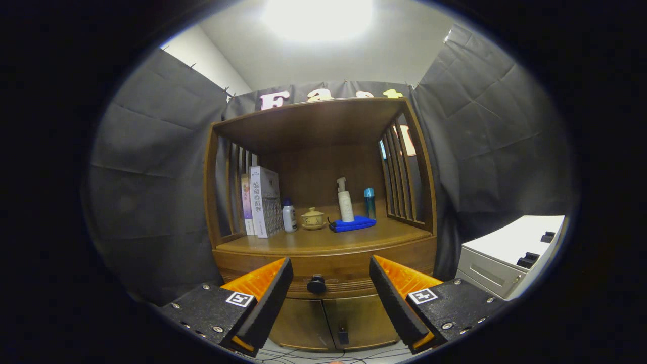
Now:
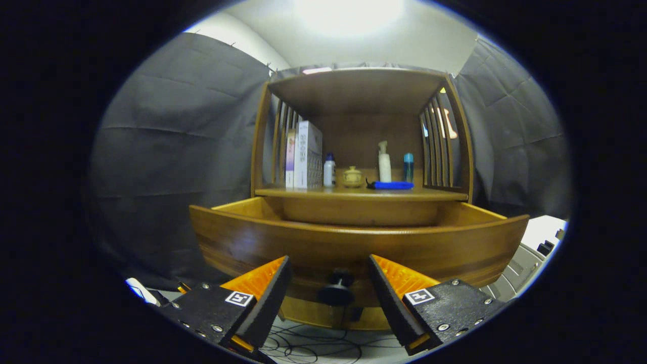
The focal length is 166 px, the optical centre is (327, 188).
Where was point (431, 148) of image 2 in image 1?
[391, 176]
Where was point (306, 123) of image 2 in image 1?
[258, 169]
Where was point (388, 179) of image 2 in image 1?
[350, 217]
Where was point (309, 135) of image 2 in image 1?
[262, 182]
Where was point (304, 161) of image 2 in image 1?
[260, 211]
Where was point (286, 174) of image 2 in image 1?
[245, 222]
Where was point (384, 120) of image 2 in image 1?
[341, 151]
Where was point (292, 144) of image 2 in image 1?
[247, 191]
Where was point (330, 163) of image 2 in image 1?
[288, 207]
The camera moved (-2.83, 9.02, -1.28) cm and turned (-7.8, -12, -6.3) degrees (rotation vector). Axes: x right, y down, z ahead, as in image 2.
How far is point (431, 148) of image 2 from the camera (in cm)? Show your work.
In image 1: (391, 176)
Lens distortion: too large to triangulate
Depth ≈ 50.1 cm
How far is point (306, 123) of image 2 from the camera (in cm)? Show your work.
In image 1: (258, 169)
Lens distortion: too large to triangulate
Depth ≈ 50.4 cm
